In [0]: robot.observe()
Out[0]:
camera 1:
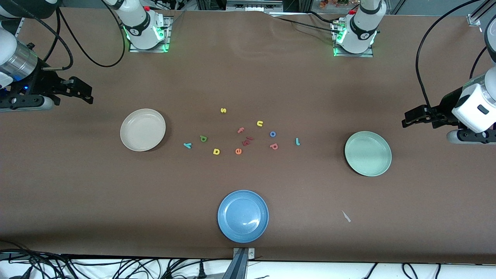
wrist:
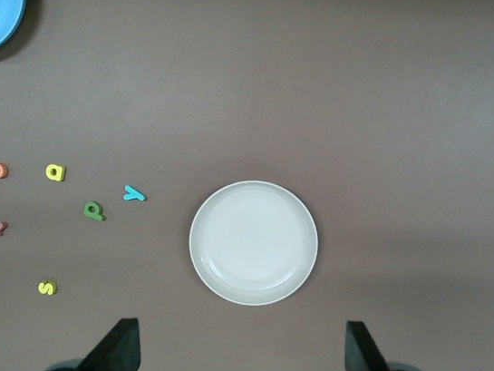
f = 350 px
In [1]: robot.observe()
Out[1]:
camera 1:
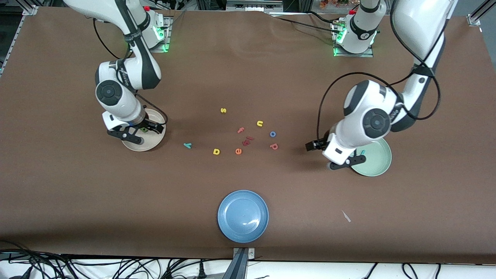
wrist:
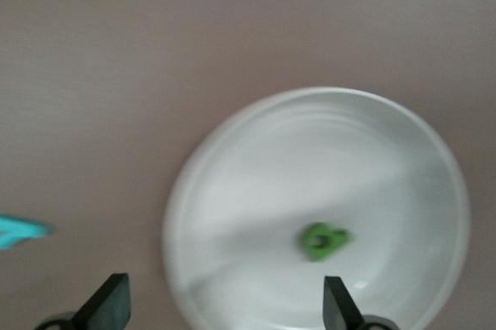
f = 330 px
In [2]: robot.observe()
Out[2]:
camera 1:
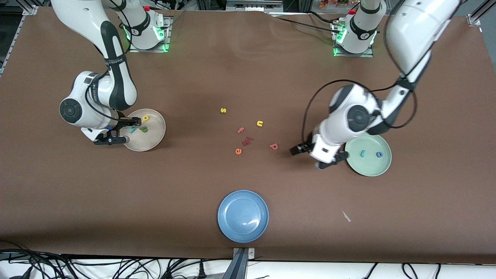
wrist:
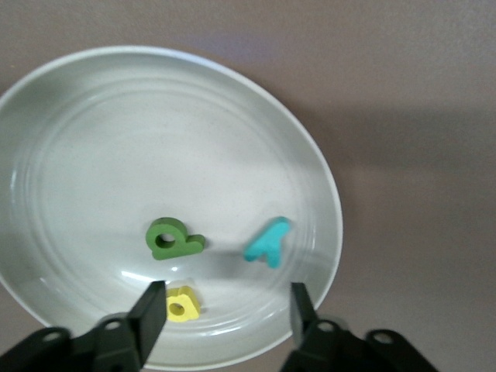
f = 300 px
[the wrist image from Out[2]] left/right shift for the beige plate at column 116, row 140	left by 6.1 cm
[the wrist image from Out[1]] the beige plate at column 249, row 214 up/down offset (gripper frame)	up by 1.7 cm
